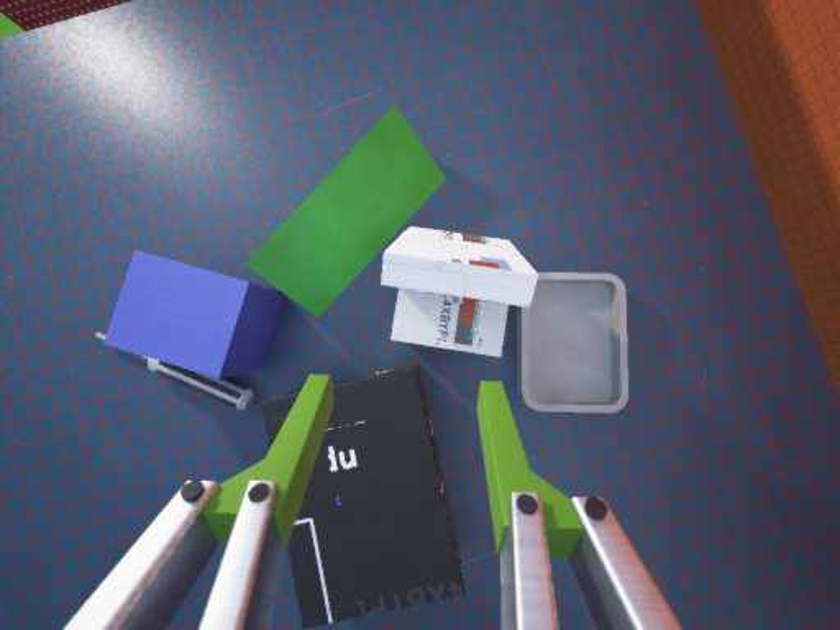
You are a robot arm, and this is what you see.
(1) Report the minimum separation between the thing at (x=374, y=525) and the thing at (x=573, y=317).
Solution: 6.5 cm
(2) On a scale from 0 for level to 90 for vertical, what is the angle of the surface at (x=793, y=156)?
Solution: 90°
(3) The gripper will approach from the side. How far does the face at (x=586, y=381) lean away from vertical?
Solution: 90°
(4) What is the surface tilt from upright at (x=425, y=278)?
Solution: 65°
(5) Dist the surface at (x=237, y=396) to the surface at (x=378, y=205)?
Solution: 16.6 cm
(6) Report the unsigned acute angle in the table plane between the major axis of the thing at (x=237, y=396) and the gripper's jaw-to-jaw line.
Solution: 21°
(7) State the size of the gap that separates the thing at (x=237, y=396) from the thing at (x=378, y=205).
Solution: 6.9 cm
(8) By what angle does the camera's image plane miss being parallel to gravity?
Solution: 85°
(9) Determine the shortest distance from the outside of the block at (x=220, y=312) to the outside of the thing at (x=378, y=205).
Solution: 0.4 cm
